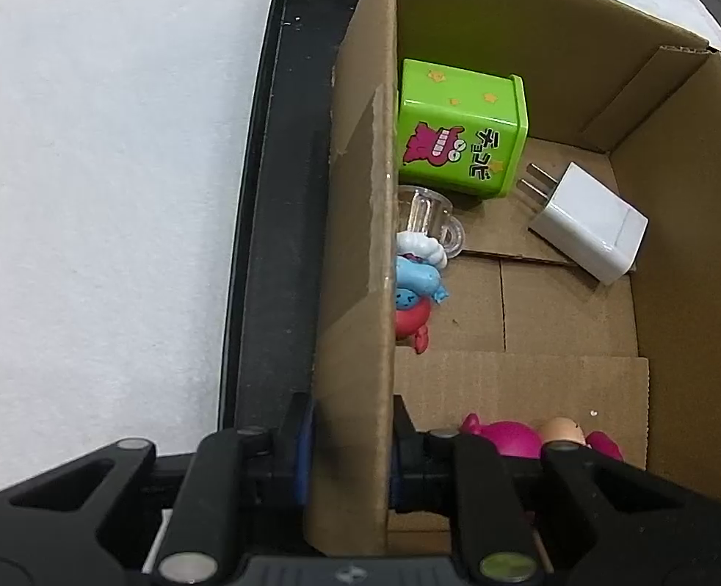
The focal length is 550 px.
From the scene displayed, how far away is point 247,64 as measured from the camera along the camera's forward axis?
255 mm

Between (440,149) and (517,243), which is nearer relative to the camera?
(440,149)

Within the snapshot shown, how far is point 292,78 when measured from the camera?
10.01 inches

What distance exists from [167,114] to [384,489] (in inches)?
8.05

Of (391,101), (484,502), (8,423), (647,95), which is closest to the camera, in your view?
(484,502)

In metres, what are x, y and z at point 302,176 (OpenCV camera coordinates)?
(-0.026, -0.052, 0.237)

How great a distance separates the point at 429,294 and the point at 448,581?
0.149 m

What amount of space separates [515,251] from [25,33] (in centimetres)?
28.5

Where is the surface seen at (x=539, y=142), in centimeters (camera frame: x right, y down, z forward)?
(8.9, -7.4, 25.5)

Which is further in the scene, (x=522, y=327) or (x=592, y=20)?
(x=522, y=327)

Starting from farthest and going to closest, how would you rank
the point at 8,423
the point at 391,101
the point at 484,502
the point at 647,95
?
the point at 647,95, the point at 8,423, the point at 391,101, the point at 484,502

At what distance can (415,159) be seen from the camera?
0.202 metres

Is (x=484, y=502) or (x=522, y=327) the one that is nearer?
(x=484, y=502)

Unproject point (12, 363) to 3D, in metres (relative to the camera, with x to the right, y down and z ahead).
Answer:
(-0.141, 0.029, 0.187)

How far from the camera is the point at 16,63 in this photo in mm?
231

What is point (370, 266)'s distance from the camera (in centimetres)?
12.7

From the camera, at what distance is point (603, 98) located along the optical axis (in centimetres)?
22.5

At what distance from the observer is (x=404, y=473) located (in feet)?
0.329

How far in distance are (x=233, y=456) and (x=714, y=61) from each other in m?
0.236

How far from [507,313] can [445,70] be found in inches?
4.11

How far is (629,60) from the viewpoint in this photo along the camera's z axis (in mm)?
201

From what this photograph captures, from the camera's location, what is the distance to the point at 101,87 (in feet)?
0.773
